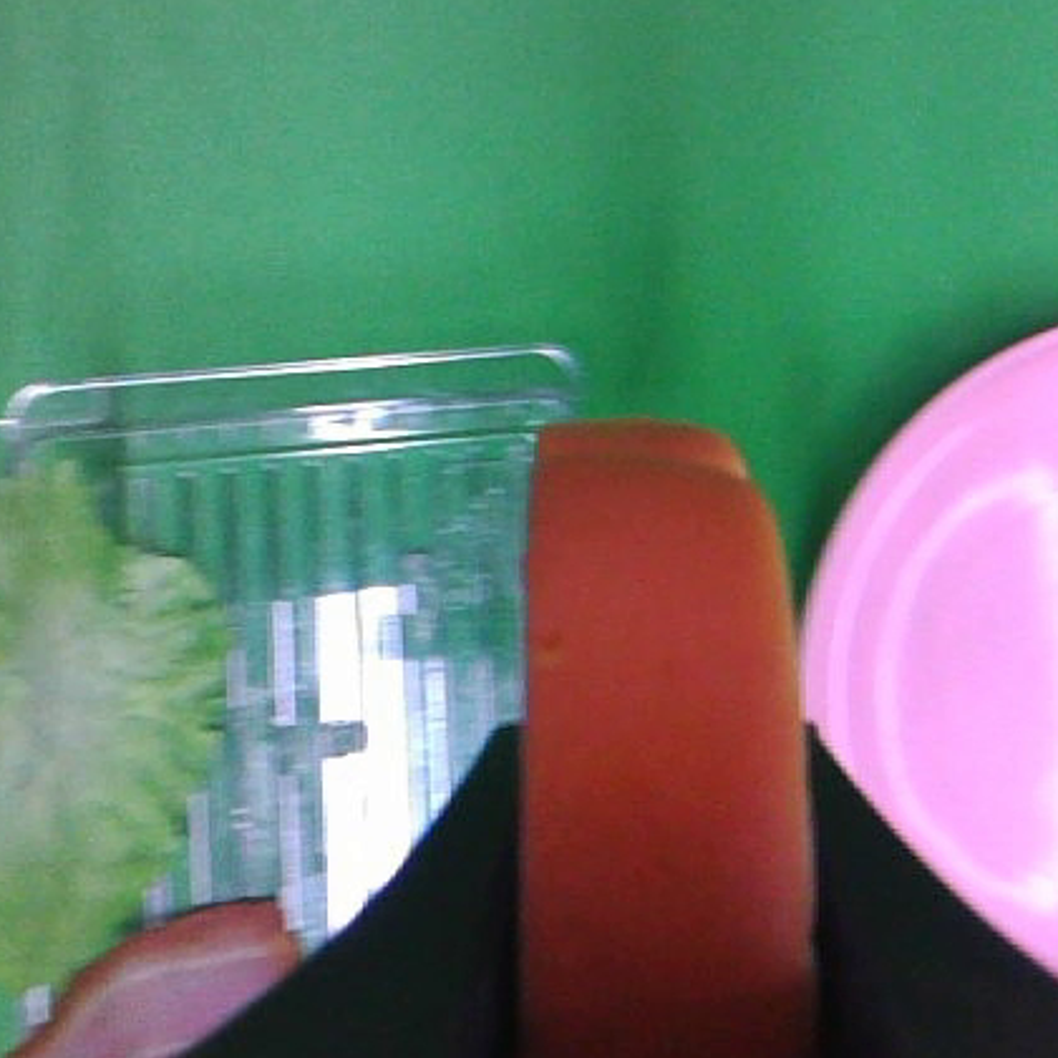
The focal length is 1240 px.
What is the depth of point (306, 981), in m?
0.08
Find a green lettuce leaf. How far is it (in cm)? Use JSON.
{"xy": [36, 671], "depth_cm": 28.9}
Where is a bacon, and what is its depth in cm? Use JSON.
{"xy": [182, 978], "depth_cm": 32.8}
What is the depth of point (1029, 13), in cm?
36.3
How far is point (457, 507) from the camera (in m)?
0.34
